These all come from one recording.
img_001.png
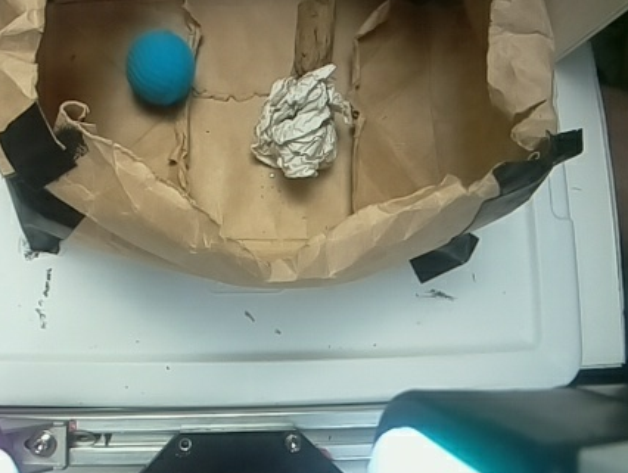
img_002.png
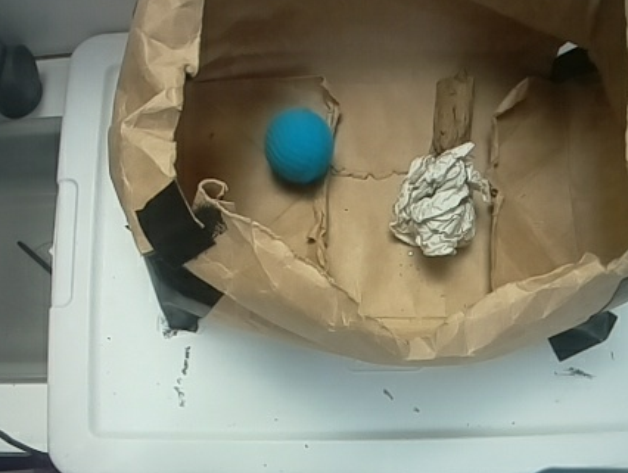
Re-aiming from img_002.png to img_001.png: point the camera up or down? down
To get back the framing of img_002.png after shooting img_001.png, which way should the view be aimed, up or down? up
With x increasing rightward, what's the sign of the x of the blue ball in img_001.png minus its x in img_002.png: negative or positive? negative
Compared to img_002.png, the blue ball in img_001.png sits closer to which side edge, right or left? left
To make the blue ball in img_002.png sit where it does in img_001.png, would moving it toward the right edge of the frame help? no
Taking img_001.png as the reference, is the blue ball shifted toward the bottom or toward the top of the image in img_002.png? toward the bottom
